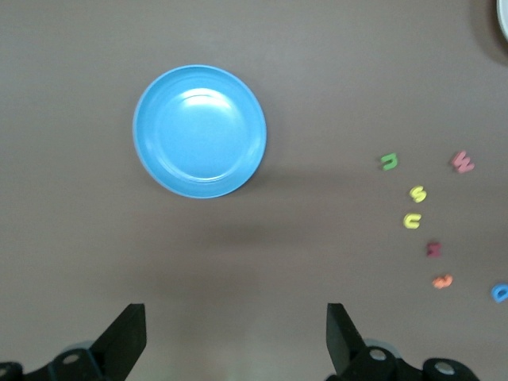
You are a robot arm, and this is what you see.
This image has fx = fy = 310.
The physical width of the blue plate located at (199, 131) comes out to 19.6 cm.
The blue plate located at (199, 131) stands 2.2 cm high.
